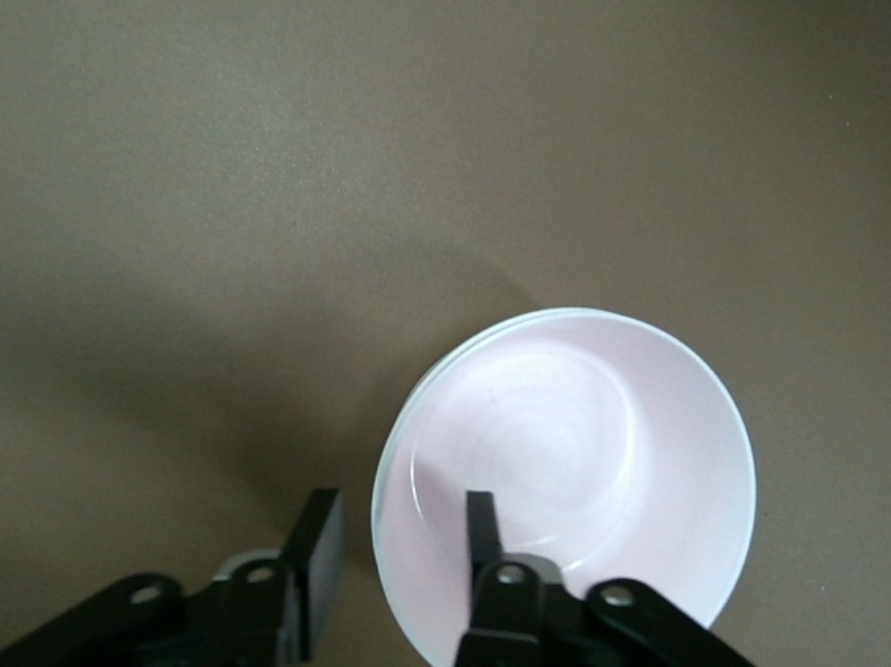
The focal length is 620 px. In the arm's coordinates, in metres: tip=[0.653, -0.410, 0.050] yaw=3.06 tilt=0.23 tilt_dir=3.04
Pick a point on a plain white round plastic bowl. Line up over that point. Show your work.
Plain white round plastic bowl: at (606, 441)
Spot straight below the gripper: (389, 491)
Offset right in the image ≈ 0.075 m
Offset up in the image ≈ 0.007 m
Image right, in the arm's axes = (cos(yaw), sin(yaw)) = (cos(3.06), sin(3.06)) = (-0.997, 0.082)
Image up, in the arm's axes = (-sin(yaw), cos(yaw)) = (-0.082, -0.997)
Move = offset right × image right + offset up × image up = 0.075 × (-0.997, 0.082) + 0.007 × (-0.082, -0.997) = (-0.075, -0.001) m
New position = tip + move = (0.653, -0.410) + (-0.075, -0.001) = (0.578, -0.411) m
Length of the move = √((-0.075)² + (-0.001)²) = 0.075 m
Lined up to begin with (within 0.02 m)? 0.075 ≥ 0.02, so no
